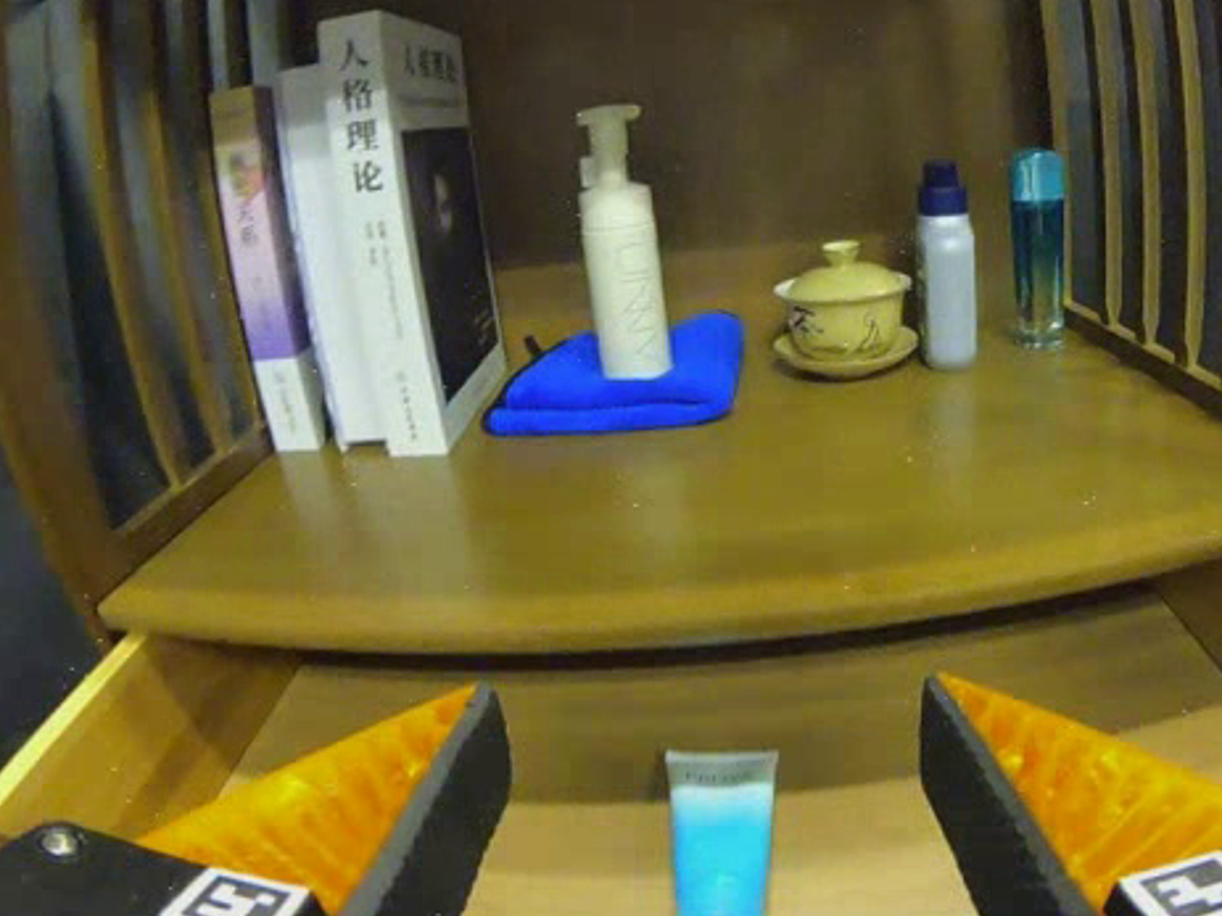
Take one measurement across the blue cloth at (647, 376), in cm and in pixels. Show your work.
Actual size: about 14.4 cm
Edges: (496, 402), (741, 361)
Apparent size = sqrt((741 - 496)^2 + (402 - 361)^2) = 248 px
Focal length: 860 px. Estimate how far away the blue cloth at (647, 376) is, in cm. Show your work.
Depth = focal length * actual size / apparent size = 860 * 14.4 / 248 = 49.9 cm
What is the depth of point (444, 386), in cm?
46.0
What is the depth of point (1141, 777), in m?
0.097
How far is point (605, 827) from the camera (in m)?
0.294
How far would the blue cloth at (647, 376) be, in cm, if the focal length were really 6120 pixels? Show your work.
Depth = focal length * actual size / apparent size = 6120 * 14.4 / 248 = 355.4 cm
